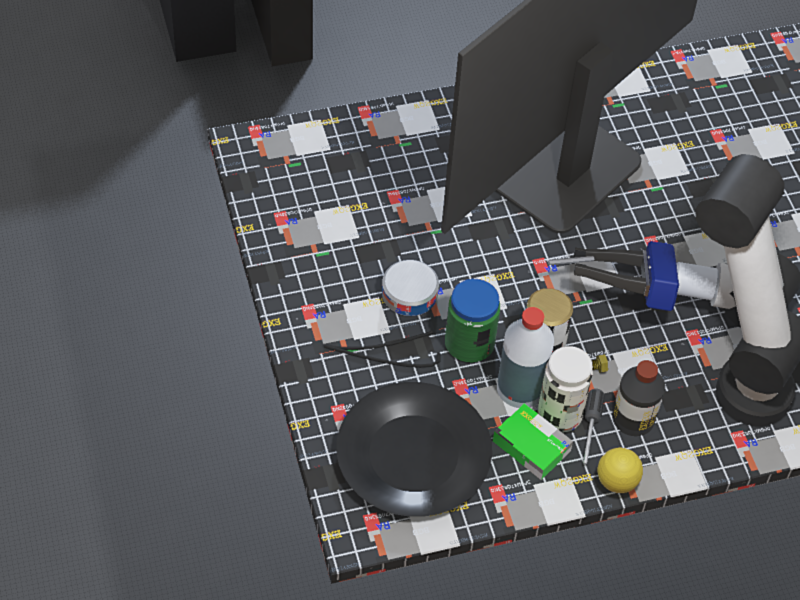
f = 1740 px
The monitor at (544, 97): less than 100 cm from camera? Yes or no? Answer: No
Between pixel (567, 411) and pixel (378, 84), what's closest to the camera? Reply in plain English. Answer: Comparing how far pixel (567, 411) and pixel (378, 84) are from the camera, the nearer is pixel (567, 411).
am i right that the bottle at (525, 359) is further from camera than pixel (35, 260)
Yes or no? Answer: No
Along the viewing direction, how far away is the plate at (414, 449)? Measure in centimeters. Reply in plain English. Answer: The z-distance from the camera to the plate at (414, 449) is 248 cm.
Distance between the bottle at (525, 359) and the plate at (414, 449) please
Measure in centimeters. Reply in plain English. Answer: Measured in 3D, the distance from the bottle at (525, 359) to the plate at (414, 449) is 21 cm.
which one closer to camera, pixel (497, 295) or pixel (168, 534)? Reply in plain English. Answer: Between pixel (497, 295) and pixel (168, 534), the one more in the foreground is pixel (497, 295).
